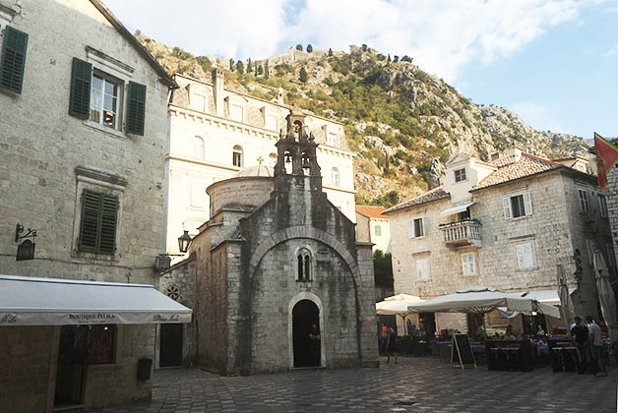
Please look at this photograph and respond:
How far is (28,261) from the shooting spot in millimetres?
10773

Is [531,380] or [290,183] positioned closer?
[531,380]

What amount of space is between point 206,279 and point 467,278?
54.4 feet

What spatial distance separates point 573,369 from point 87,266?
639 inches

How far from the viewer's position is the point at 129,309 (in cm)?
1021

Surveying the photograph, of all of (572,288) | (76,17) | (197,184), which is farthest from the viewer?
(197,184)

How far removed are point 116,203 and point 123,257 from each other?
1.56m

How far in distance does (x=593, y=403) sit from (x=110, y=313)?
10518 millimetres

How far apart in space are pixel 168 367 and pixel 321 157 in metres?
24.4

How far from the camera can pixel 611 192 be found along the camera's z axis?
21.8 meters

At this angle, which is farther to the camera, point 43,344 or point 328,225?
point 328,225

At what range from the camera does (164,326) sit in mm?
22578

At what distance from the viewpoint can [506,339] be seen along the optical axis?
17094 millimetres

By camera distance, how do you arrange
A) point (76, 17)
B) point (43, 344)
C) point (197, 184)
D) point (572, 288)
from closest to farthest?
point (43, 344)
point (76, 17)
point (572, 288)
point (197, 184)

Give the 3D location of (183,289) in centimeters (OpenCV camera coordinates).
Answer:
(-646, 428, 2311)

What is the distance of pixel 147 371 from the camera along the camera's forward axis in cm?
1200

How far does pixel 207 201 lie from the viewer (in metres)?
33.8

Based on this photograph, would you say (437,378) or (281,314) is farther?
(281,314)

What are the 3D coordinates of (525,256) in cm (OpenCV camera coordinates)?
(1240, 285, 2577)

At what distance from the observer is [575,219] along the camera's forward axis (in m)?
24.6

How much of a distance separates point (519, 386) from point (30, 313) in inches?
480

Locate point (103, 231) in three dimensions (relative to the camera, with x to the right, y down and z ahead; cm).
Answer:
(-569, 70, 1245)

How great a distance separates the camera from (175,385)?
49.9 feet
